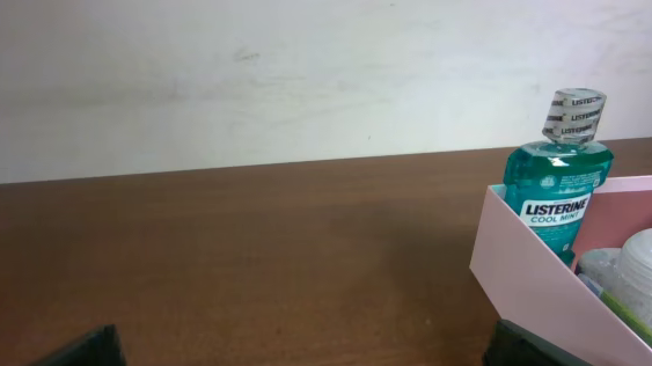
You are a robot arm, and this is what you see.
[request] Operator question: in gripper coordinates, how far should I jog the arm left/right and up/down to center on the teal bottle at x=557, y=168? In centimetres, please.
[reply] right by 18.7 centimetres, down by 2.3 centimetres
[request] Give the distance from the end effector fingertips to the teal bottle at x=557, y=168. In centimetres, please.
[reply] 26.9 centimetres
